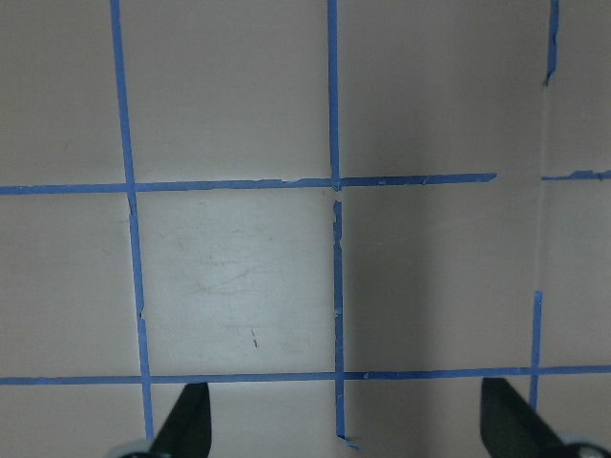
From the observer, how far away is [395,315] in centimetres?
53.6

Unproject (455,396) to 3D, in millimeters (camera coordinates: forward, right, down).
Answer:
(552, 183, 211)

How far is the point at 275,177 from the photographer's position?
0.513 m

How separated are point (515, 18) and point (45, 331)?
2.168 feet

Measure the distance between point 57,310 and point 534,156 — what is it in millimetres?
595

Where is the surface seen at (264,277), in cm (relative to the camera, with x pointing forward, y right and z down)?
(53.1, -5.4, 5.9)

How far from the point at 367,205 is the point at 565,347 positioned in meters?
0.303

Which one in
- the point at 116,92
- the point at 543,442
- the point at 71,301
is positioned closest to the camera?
the point at 543,442

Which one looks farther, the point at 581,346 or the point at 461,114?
the point at 581,346

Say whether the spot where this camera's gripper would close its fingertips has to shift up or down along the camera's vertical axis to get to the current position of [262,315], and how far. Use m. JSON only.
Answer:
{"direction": "down", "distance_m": 0.048}

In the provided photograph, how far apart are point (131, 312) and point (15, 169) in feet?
0.702

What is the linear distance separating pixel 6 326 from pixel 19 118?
25.4 centimetres

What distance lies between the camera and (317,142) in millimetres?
506

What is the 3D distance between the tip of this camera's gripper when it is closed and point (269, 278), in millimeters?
375

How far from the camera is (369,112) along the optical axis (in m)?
0.501

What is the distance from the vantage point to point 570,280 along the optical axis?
1.731ft

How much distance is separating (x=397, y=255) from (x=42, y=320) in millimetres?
440

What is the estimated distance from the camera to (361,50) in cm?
49.1

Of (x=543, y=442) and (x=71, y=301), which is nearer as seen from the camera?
(x=543, y=442)

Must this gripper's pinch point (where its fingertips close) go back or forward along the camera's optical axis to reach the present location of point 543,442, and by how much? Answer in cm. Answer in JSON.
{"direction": "back", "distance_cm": 5.0}

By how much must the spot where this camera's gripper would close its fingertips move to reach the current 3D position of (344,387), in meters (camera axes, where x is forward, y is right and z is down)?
(0.391, 0.031, 0.141)

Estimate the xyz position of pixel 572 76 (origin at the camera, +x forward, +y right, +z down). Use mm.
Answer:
(493, 294, -170)

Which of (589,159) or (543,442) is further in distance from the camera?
(589,159)

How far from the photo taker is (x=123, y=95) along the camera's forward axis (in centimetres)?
50.0

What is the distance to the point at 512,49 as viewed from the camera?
0.489 meters

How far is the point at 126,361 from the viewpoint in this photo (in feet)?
1.798

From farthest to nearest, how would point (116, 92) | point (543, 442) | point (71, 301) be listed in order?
point (71, 301) → point (116, 92) → point (543, 442)
